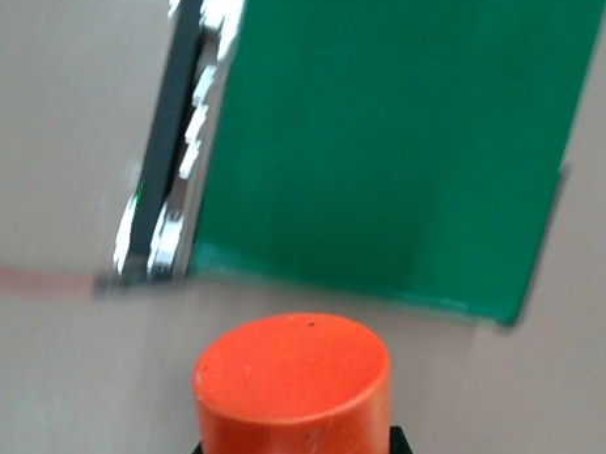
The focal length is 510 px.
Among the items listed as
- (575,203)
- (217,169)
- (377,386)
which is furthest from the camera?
(575,203)

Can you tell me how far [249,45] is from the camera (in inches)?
7.75

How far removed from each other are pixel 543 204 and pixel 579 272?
0.119 metres

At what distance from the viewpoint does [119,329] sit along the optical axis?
0.889 ft

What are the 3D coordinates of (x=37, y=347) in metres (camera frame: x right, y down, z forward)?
(-0.136, 0.062, 0.266)

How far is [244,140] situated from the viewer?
0.659ft

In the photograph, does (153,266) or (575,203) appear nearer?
(153,266)

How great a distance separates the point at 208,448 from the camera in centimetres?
11.9

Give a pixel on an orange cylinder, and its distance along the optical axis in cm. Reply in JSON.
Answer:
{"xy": [293, 442], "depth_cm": 10.6}

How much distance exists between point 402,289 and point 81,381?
0.582 feet

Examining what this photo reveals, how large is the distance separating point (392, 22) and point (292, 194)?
0.078 metres

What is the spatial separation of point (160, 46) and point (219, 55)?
7.5 cm

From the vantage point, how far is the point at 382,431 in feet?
0.393

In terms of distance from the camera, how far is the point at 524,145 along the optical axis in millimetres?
216

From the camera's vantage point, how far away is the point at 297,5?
0.198 meters

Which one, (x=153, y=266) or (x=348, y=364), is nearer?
(x=348, y=364)

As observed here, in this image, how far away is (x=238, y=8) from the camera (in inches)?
7.68

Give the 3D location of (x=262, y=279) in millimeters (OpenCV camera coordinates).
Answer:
(-17, 22, 213)
